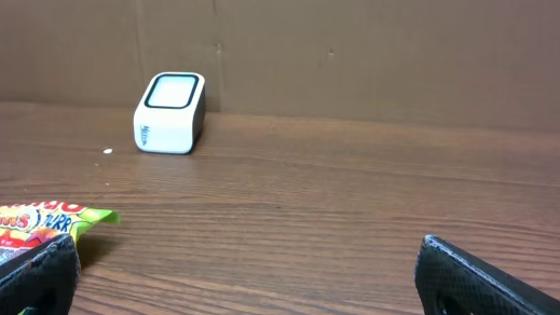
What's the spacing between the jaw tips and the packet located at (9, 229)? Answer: 306 mm away.
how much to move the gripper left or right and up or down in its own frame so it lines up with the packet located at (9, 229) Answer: The gripper should go 212 mm to the left and 141 mm down.
